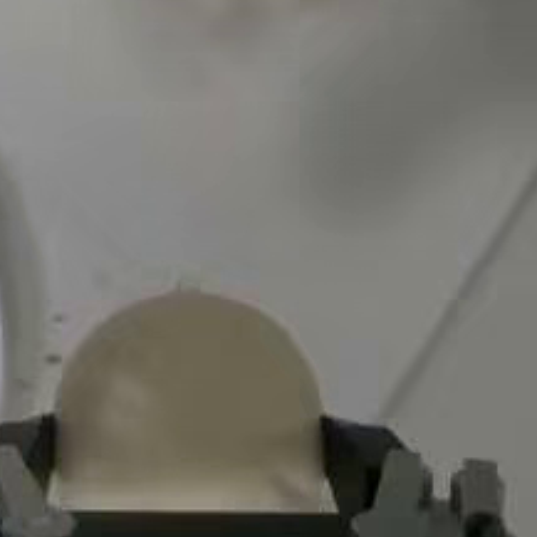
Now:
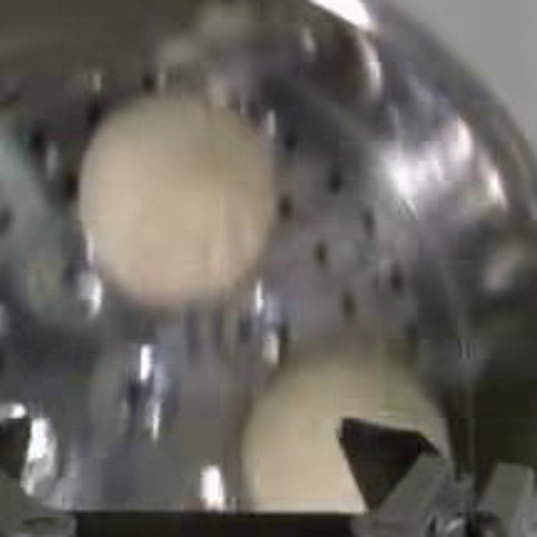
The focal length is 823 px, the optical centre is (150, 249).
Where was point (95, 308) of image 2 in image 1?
out of view
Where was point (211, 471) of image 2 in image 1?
out of view
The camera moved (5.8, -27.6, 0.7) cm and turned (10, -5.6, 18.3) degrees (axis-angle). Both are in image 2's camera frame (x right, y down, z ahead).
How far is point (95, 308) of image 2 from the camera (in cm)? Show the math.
Same point in image 1: out of view, so can't triangulate
Estimated depth: about 31.1 cm
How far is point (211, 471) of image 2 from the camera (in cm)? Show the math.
Same point in image 1: out of view, so can't triangulate
Estimated depth: about 31.4 cm
